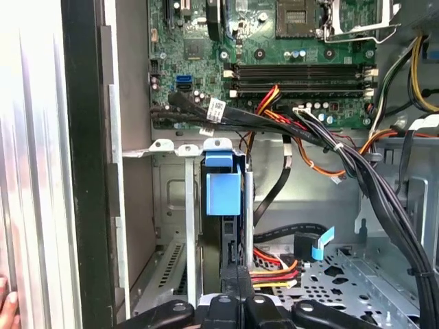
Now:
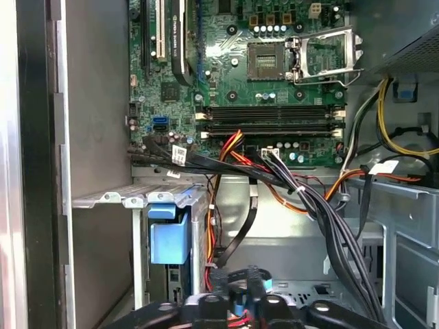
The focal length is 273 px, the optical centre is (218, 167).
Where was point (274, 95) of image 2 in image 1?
[304, 53]
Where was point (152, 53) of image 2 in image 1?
[175, 5]
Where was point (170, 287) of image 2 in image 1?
[224, 240]
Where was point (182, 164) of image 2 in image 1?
[218, 120]
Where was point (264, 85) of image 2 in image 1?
[293, 42]
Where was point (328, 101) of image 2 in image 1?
[358, 60]
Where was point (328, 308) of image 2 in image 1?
on the gripper
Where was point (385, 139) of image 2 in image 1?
[418, 98]
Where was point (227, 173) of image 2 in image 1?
[264, 130]
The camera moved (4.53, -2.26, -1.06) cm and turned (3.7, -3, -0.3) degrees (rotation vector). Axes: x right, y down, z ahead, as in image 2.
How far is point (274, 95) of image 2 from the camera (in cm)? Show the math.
In image 1: (304, 53)
Lens distortion: small
Corrected for the turn = (304, 53) rotated by (-3.7, 3, 0.3) degrees = (318, 72)
Disparity in x = 318 - 274 = 44 px
Pixels from centre = 318 - 218 = 100 px
Depth = (focal length × move right - pixels from centre × move ahead) / disparity = (273 × 4.53 - 100 × (-1.06)) / 44 = (1236.69 - (-106)) / 44 = 1342.69 / 44 = 30.5 cm
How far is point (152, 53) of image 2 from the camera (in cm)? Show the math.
In image 1: (175, 5)
Lens distortion: small
Corrected for the turn = (175, 5) rotated by (-3.7, 3, 0.3) degrees = (192, 29)
Disparity in x = 192 - 152 = 40 px
Pixels from centre = 192 - 218 = -26 px
Depth = (focal length × move right - pixels from centre × move ahead) / disparity = (273 × 4.53 - (-26) × (-1.06)) / 40 = (1236.69 - 27.56) / 40 = 1209.13 / 40 = 30.2 cm
